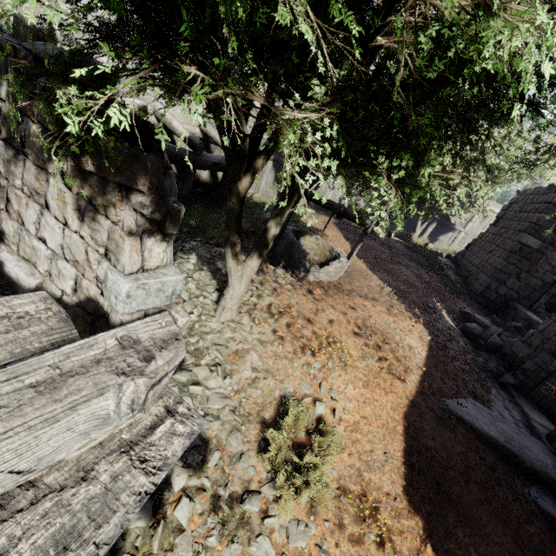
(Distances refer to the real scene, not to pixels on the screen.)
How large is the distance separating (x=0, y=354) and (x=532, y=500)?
7.00 metres

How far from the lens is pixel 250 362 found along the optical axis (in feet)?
13.5

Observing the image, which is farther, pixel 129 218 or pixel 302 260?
pixel 302 260

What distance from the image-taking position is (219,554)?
8.39ft

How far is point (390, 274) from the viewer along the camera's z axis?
9.90m

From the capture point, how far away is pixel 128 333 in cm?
155

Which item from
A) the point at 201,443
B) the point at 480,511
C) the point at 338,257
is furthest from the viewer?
the point at 338,257

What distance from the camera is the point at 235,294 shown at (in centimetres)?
432

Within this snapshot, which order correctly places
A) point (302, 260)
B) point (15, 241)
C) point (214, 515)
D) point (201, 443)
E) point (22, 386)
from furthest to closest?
point (302, 260), point (15, 241), point (201, 443), point (214, 515), point (22, 386)

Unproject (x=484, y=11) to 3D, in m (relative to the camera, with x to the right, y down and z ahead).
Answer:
(0.82, -1.06, 1.11)

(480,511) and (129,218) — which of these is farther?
(480,511)

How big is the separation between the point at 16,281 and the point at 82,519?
3.55 metres

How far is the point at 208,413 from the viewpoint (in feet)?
11.2

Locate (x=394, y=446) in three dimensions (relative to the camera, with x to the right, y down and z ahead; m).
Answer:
(1.68, 2.44, 4.01)

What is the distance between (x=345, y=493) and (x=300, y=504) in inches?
24.8

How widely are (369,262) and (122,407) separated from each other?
992cm

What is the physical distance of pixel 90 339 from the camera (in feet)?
4.72

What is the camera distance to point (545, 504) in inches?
174

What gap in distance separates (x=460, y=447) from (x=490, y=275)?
32.1ft

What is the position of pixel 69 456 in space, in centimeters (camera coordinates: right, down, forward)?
(-88, 75, 117)

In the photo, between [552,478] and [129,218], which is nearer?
[129,218]

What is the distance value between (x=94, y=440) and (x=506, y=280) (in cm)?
1454

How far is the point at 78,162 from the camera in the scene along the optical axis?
2.50m
